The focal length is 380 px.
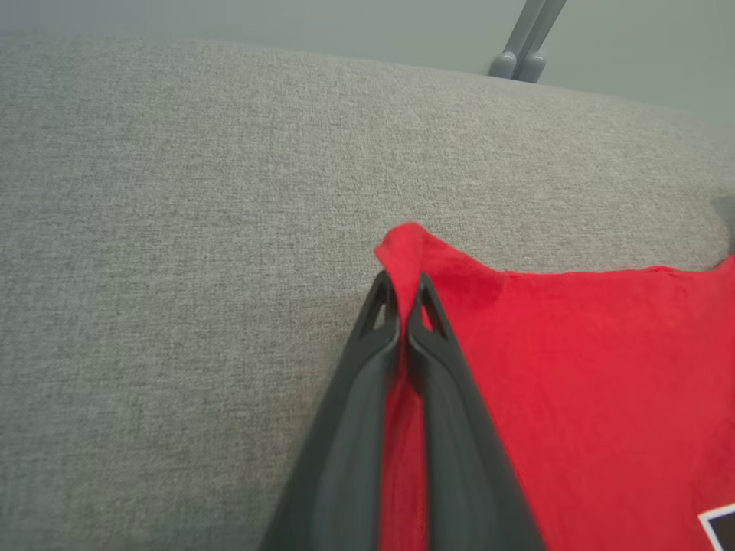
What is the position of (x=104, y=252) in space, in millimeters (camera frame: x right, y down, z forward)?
(-98, -9, 143)

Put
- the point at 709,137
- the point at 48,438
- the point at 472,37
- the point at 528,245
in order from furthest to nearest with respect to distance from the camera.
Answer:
the point at 472,37, the point at 709,137, the point at 528,245, the point at 48,438

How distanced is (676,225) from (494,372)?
0.17 meters

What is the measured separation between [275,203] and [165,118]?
7.4 cm

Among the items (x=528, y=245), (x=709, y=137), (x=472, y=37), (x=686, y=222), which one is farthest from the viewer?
(x=472, y=37)

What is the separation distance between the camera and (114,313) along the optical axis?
132 millimetres

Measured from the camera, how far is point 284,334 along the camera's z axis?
0.452 ft

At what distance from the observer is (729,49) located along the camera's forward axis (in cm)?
57.3

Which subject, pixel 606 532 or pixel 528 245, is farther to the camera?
pixel 528 245

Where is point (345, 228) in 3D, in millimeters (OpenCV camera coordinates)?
(-9, -21, 165)

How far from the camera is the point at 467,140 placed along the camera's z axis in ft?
0.70

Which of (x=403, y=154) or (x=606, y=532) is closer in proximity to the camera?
(x=606, y=532)

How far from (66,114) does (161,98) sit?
0.136 feet

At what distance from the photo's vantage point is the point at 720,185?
24.5cm

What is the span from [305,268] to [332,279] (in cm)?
1.2

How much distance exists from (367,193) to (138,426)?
12.5 cm

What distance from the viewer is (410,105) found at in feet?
0.74

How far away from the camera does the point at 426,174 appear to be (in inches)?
7.51

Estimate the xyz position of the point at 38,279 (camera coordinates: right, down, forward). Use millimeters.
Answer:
(-116, 1, 134)

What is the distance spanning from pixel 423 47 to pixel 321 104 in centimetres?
40.7

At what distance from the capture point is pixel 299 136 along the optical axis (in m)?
0.19

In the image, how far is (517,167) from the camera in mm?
208

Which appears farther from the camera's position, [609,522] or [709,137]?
[709,137]
